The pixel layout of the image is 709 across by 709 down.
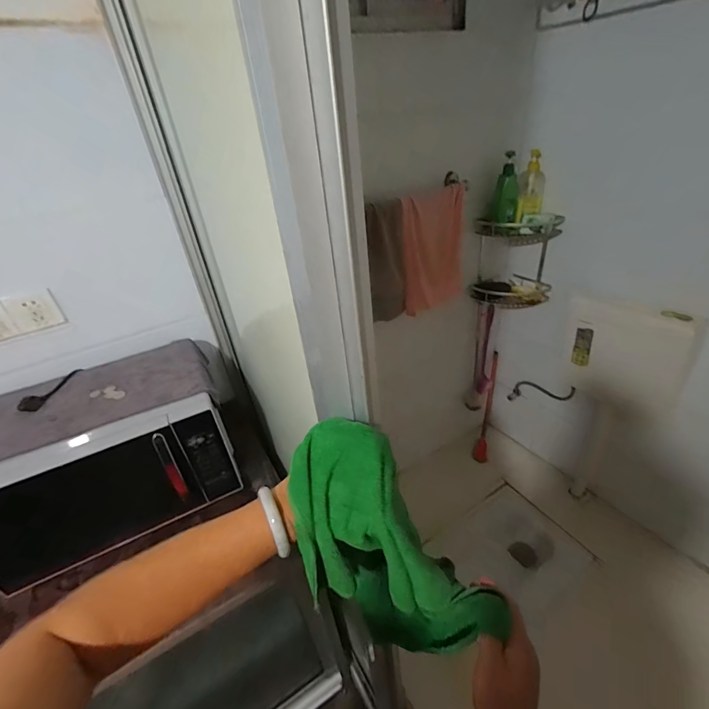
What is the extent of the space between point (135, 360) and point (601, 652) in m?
1.793

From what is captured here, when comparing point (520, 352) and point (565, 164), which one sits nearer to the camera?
point (565, 164)

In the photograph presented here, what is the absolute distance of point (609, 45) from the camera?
1.040 m

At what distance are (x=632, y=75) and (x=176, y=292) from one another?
4.619 ft

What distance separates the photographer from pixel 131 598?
0.325 m

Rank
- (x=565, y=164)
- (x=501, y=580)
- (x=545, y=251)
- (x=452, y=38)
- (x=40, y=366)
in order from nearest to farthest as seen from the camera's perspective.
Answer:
(x=40, y=366), (x=452, y=38), (x=565, y=164), (x=545, y=251), (x=501, y=580)

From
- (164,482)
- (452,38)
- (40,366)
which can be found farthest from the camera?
(452,38)

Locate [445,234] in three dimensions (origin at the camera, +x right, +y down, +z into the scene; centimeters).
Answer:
(29.5, -38.7, 120.7)

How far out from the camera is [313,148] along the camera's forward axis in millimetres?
279

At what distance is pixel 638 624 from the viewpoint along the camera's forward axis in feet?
4.194

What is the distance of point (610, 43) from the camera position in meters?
1.037

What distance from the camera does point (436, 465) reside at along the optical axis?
184.4 centimetres

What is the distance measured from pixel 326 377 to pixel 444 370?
1402mm

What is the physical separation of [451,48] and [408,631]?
4.763ft

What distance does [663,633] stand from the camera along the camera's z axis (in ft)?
3.995

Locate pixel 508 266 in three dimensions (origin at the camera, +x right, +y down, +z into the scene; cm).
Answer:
(68.4, -39.2, 165.9)

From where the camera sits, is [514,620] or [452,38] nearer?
[514,620]

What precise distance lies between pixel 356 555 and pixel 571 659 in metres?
1.460

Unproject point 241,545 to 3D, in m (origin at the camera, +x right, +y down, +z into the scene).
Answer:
(-0.112, 0.190, 0.372)

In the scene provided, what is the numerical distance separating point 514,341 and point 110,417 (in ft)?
4.956

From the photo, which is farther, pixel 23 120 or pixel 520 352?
pixel 520 352

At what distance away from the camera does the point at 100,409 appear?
2.418ft

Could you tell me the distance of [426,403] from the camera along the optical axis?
1.788 m
